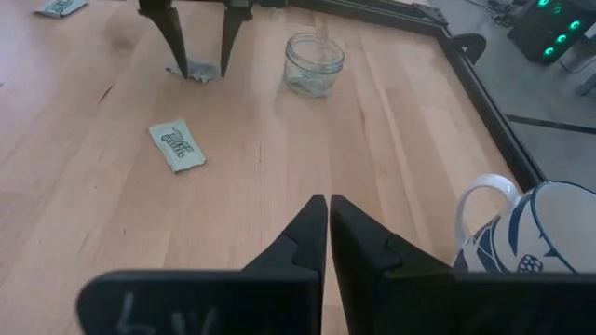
Q: Is the light green Stevia packet near (170, 134) slimmer than 10 millimeters? Yes or no?
A: no
Q: Which is it in the photo: is the mug near (536, 238) to the left or to the right of the light green Stevia packet near (170, 134)?
A: right
Q: Against the light green Stevia packet near (170, 134), is the mug near (536, 238) down or up in the picture?
A: down
Q: To get the mug near (536, 238) over to the light green Stevia packet near (170, 134), would it have to move closer to the camera or farther from the camera?
A: farther
